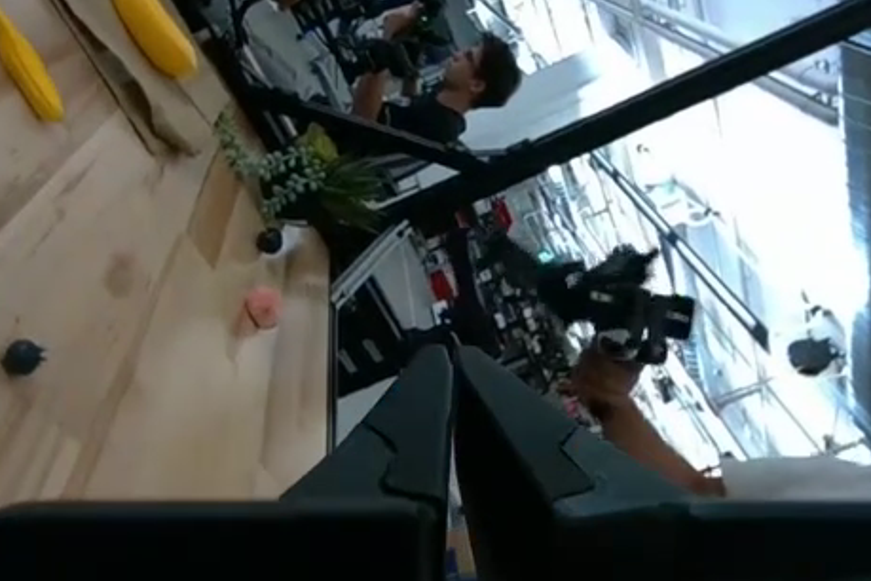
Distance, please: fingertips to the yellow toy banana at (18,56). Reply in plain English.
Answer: Close to 345 mm.
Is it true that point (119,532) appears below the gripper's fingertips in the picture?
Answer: Yes.
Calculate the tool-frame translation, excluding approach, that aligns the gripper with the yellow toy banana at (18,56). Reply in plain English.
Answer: It's 223 mm to the left and 52 mm up.
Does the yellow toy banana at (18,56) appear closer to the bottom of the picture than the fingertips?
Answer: No.
